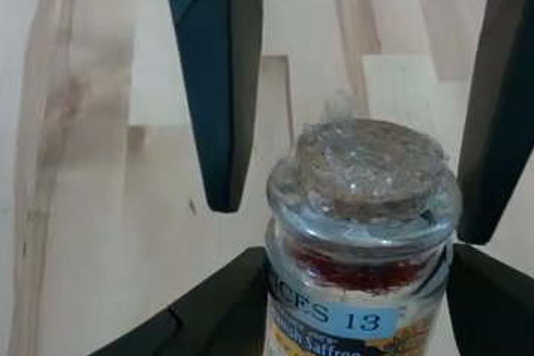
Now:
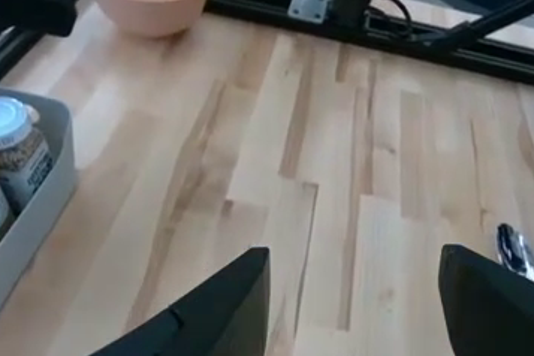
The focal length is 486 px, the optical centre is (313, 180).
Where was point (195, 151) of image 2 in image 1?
[52, 46]
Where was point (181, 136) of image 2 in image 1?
[21, 23]
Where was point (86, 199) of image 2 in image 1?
out of view
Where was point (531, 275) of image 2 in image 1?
out of view
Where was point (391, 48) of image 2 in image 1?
out of view
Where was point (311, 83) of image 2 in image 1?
out of view
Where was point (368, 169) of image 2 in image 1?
[365, 7]
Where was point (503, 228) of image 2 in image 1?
out of view
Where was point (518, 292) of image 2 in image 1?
on the gripper
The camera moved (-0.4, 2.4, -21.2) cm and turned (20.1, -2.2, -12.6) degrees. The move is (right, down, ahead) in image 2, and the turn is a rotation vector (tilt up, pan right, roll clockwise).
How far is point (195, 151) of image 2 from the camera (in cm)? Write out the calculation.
Match in image 1: (52, 46)
Lens distortion: small
With the camera's turn undone = (52, 46) rotated by (-20.1, 2.2, 12.6) degrees = (103, 172)
Disparity in x = 103 - 195 = -92 px
Pixels from centre = 103 - 313 = -210 px
Depth = (focal length * move right - pixels from centre * move ahead) / disparity = (486 * (-0.4) - (-210) * (-21.2)) / (-92) = (-194.4 - 4452) / (-92) = -4646.4 / (-92) = 50.5 cm
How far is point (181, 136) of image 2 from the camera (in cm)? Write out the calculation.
Match in image 1: (21, 23)
Lens distortion: small
With the camera's turn undone = (21, 23) rotated by (-20.1, 2.2, 12.6) degrees = (84, 147)
Disparity in x = 84 - 181 = -97 px
Pixels from centre = 84 - 313 = -229 px
Depth = (focal length * move right - pixels from centre * move ahead) / disparity = (486 * (-0.4) - (-229) * (-21.2)) / (-97) = (-194.4 - 4854.8) / (-97) = -5049.2 / (-97) = 52.1 cm
